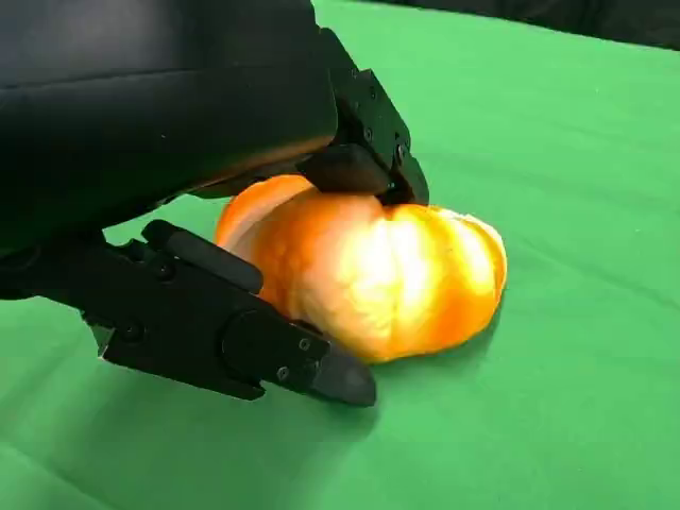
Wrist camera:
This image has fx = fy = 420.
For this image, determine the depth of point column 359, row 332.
The camera is 13.0 cm from point column 359, row 332.
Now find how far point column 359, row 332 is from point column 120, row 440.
I get 8.3 cm.
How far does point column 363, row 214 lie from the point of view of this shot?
13.7 cm.
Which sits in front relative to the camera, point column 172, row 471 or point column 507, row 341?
point column 172, row 471
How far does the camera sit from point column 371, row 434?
That's 13.0 cm.
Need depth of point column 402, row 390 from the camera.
About 14.0 cm from the camera.
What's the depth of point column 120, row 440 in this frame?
Roughly 13.1 cm.
